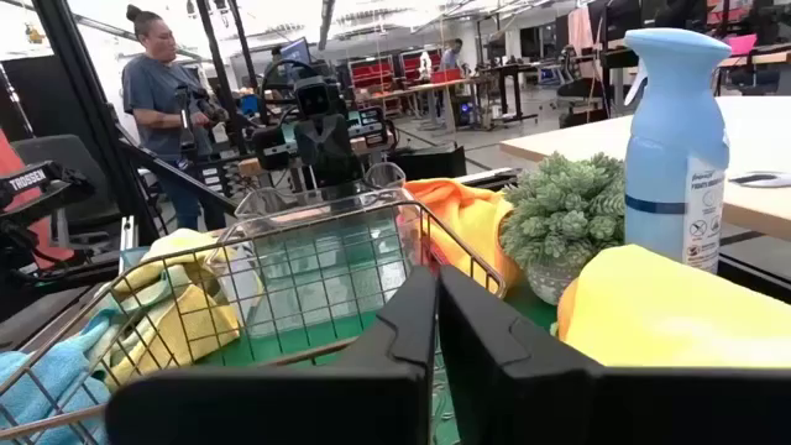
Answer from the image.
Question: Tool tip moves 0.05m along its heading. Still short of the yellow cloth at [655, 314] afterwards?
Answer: Yes

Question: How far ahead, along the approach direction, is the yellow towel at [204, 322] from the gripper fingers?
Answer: Approx. 0.25m

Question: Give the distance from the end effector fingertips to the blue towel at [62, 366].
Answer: Approx. 0.37m

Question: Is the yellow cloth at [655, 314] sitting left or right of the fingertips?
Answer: Right

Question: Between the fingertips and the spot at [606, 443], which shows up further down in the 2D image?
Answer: The spot at [606, 443]

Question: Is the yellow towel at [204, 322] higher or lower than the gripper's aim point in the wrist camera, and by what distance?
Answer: Down by 0.18m

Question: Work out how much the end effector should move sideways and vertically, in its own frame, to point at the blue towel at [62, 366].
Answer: Left by 0.28m, then down by 0.17m

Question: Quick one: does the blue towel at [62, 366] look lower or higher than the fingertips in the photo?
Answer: Lower

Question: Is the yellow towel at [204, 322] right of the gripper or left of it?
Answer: Left

